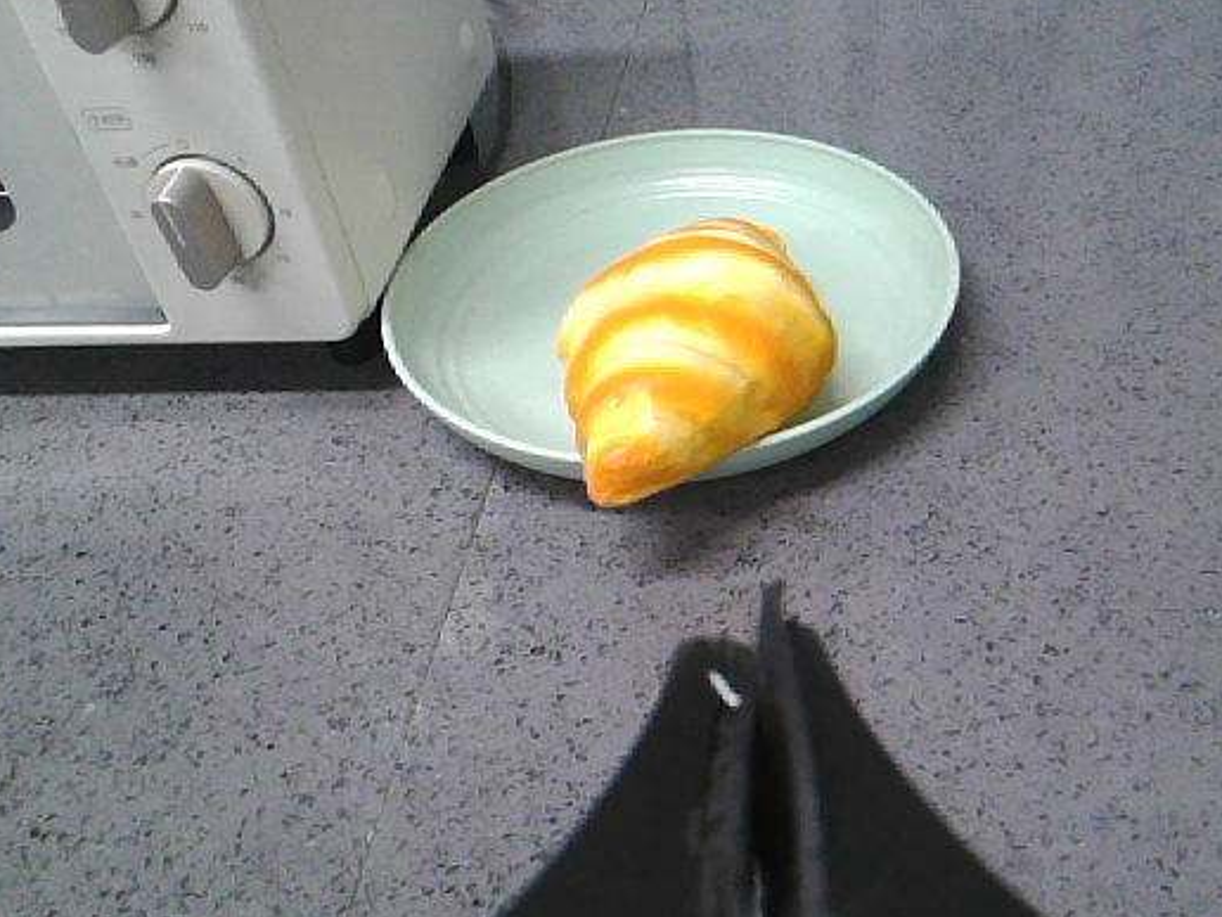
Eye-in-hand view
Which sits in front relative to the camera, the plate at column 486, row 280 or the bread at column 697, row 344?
When the plate at column 486, row 280 and the bread at column 697, row 344 are compared by distance to the camera, the closer is the bread.
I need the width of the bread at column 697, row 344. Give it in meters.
The span of the bread at column 697, row 344 from edge to edge is 0.077 metres.
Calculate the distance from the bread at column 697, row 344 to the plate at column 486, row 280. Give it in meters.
The Euclidean distance from the bread at column 697, row 344 to the plate at column 486, row 280 measures 0.148 metres.
